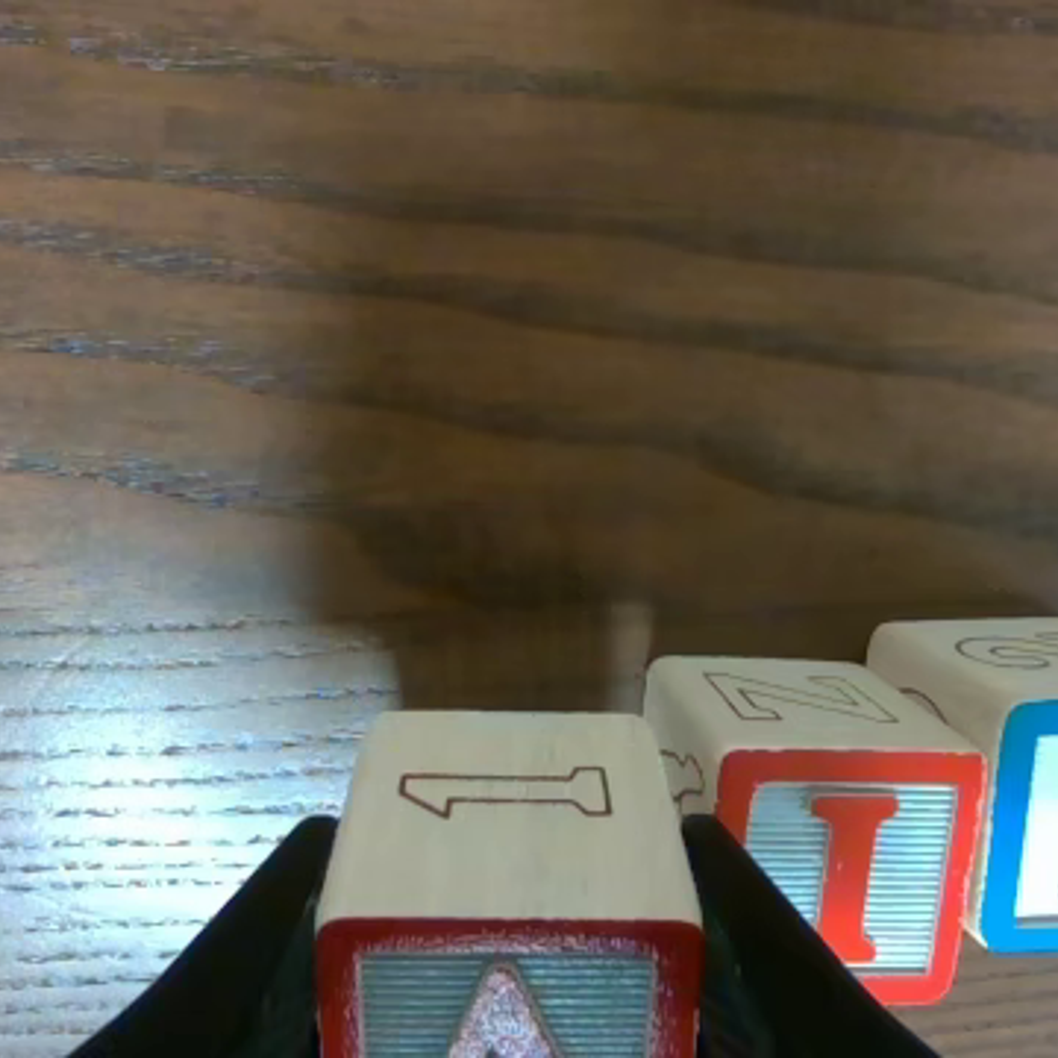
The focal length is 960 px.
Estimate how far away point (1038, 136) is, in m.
0.118
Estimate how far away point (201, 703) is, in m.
0.121
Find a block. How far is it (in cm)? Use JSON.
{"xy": [509, 921], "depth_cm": 7.1}
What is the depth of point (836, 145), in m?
0.116
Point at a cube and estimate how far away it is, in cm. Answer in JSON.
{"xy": [836, 777], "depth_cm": 9.7}
